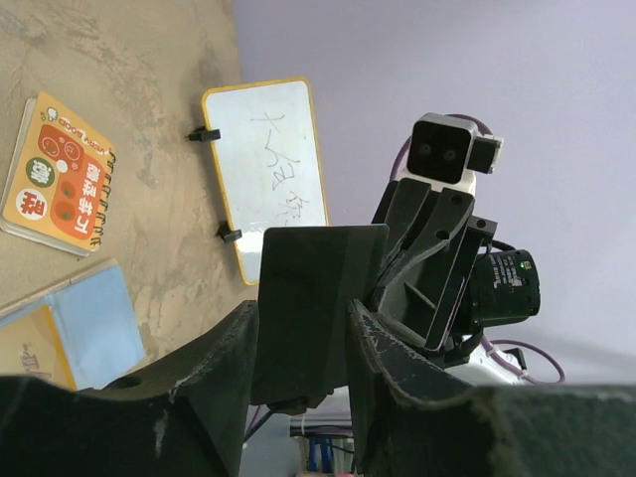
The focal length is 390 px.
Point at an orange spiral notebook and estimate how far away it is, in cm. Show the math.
Pixel: (54, 206)
Edge pixels: (12, 160), (109, 186)
Span in pixels = √((109 − 12)² + (186 − 160)²) = 100 px
Real span ≈ 8.0 cm
Depth = focal length × real span / span in pixels = 390 × 8.0 / 100 = 31.2 cm
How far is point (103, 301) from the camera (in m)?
0.33
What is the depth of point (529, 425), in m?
0.03
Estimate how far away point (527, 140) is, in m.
0.71
